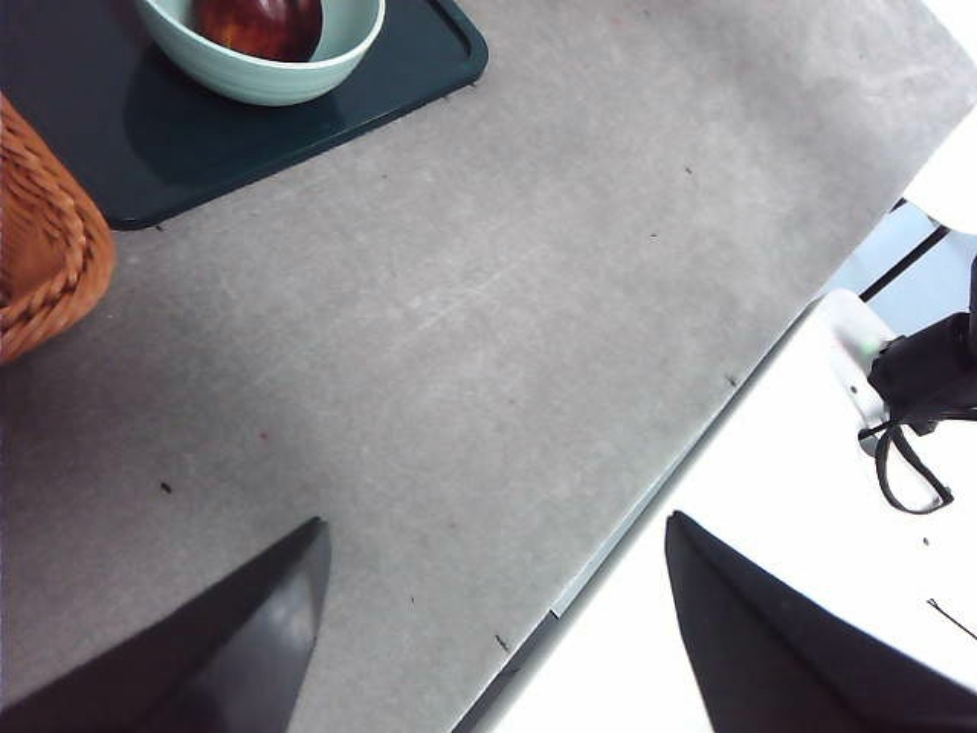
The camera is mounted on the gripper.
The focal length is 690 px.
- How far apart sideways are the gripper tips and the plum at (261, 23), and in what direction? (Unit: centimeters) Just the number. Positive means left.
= 11.4
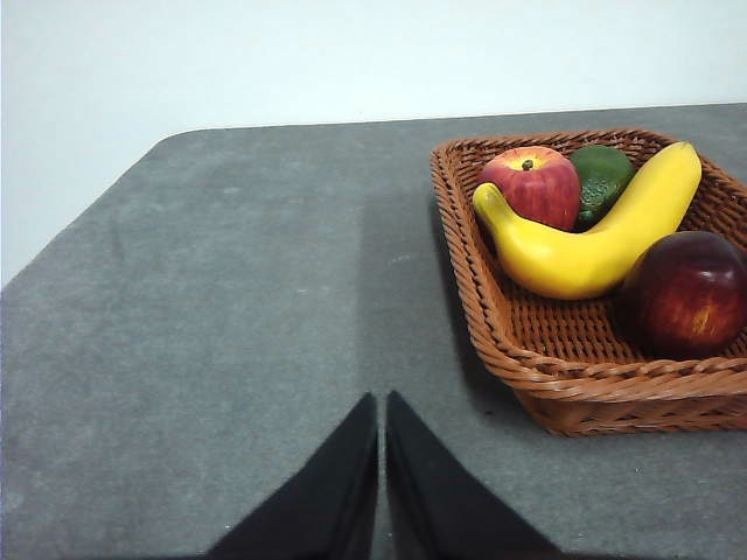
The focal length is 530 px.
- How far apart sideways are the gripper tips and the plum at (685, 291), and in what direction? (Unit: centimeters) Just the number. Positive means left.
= -14.2
